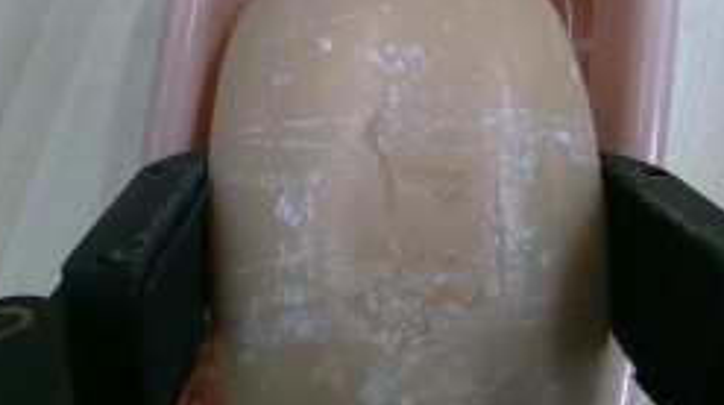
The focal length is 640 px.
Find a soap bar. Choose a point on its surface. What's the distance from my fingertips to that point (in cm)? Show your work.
Where the fingertips would meet: pixel (397, 198), depth ≈ 11.4 cm
Soap bar: pixel (408, 250), depth ≈ 7.5 cm
Ahead = object depth − fingertip depth = 7.5 − 11.4 = -3.9 cm
Right of the fingertips ≈ -0.2 cm
Down from the fingertips ≈ 0.4 cm
Straight-line distance = √(ahead² + right² + down²) = √((-3.9)² + (-0.2)² + 0.4²) = 3.9 cm
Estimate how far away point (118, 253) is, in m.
0.067
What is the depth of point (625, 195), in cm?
8.4
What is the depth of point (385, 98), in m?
0.078
